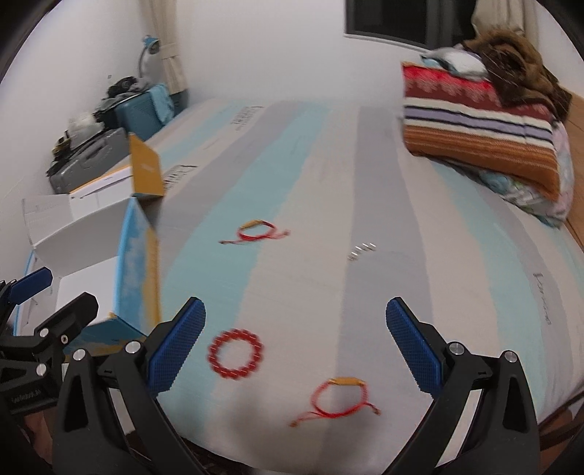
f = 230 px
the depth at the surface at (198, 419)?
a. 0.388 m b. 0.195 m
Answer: b.
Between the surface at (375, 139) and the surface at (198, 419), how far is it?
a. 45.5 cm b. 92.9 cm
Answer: b.
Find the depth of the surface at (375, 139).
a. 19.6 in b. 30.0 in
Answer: b.
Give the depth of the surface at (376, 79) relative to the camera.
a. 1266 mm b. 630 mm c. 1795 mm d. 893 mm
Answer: d.
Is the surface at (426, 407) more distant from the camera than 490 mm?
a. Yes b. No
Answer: b.
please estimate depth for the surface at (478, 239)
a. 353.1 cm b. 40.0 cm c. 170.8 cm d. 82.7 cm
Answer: b.
